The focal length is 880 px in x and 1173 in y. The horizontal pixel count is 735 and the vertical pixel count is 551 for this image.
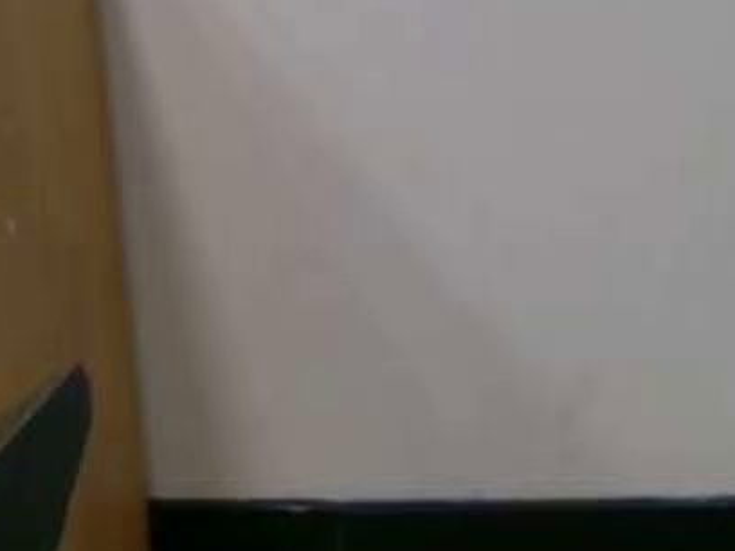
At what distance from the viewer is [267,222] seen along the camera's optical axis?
647mm

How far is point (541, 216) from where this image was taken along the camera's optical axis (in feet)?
2.048

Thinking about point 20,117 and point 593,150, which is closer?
point 20,117

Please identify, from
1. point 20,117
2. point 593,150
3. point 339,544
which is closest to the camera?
point 20,117

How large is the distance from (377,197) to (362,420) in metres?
0.136

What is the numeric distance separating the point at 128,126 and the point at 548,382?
34.0cm

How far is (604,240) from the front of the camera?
24.57 inches

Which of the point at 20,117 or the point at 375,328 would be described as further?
the point at 375,328

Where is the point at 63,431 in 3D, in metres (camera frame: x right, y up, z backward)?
(-0.043, -0.016, -0.125)

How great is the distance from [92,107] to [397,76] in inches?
8.30

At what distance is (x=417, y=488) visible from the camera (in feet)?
2.279

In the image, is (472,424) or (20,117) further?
(472,424)

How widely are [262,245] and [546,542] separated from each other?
28.0cm

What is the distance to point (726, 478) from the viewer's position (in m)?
0.664

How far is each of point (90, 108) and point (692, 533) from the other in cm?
50.3

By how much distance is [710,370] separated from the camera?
642 millimetres

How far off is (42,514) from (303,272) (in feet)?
1.763

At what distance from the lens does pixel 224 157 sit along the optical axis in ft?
2.090

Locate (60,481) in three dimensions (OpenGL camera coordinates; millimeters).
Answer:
(-43, -21, -124)

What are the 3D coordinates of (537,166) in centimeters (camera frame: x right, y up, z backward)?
(12.0, 5.8, -61.5)

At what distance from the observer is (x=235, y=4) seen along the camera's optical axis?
1.988ft

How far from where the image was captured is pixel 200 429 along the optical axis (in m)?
0.700

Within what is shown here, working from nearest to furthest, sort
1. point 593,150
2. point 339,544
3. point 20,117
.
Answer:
point 20,117 < point 593,150 < point 339,544
